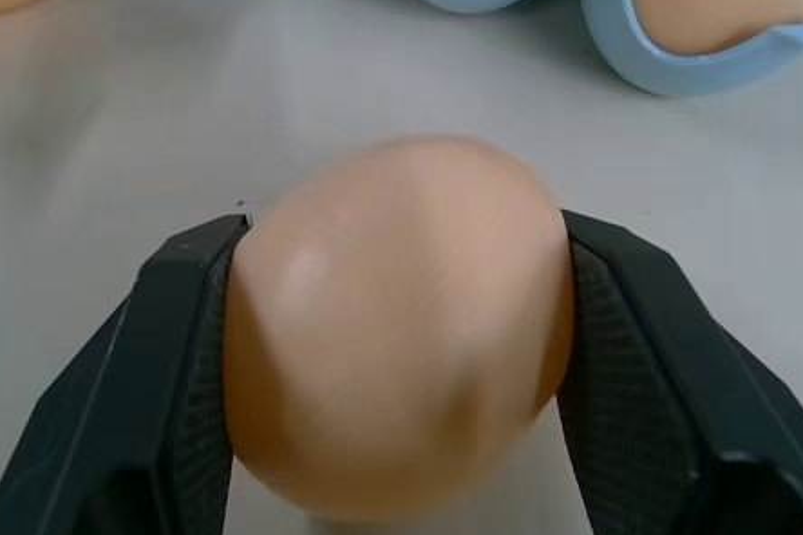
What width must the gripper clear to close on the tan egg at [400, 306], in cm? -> 4.0
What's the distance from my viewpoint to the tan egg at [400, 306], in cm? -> 7.5
